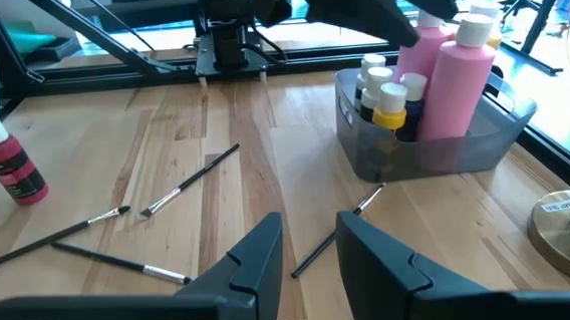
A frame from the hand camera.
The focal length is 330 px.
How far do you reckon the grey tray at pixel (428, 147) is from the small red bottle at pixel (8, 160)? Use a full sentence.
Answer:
A straight line from the grey tray at pixel (428, 147) to the small red bottle at pixel (8, 160) would be 427 mm long.
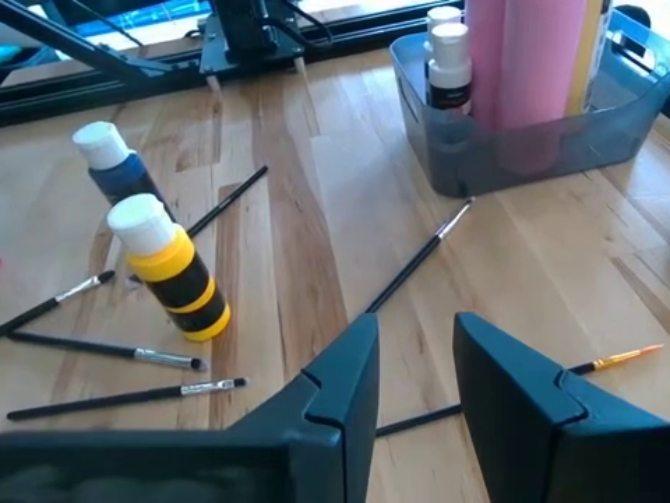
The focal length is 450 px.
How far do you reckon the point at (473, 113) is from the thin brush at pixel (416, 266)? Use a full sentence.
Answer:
A straight line from the point at (473, 113) to the thin brush at pixel (416, 266) would be 138 mm long.
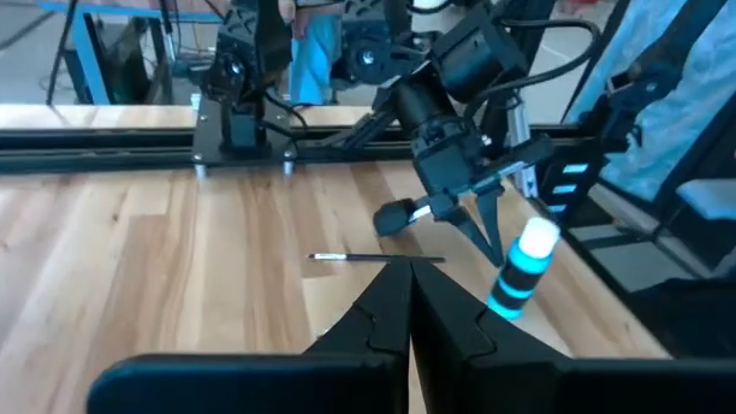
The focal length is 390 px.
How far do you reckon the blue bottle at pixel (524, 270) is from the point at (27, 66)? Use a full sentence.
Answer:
A straight line from the blue bottle at pixel (524, 270) to the point at (27, 66) would be 3486 mm long.
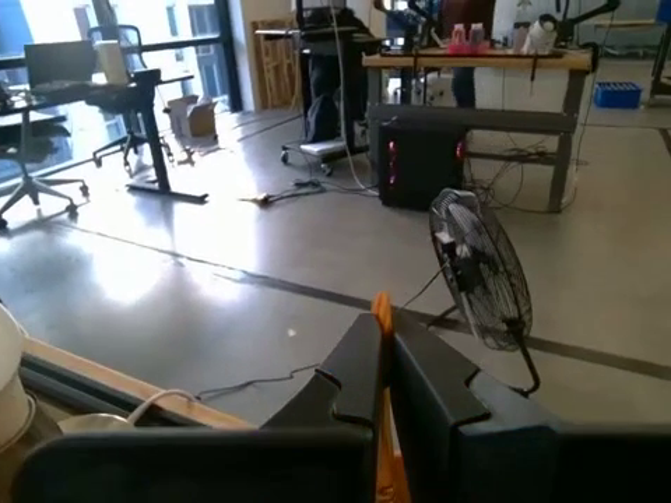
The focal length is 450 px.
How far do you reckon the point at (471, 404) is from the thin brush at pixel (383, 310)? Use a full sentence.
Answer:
A straight line from the point at (471, 404) to the thin brush at pixel (383, 310) would be 44 mm long.
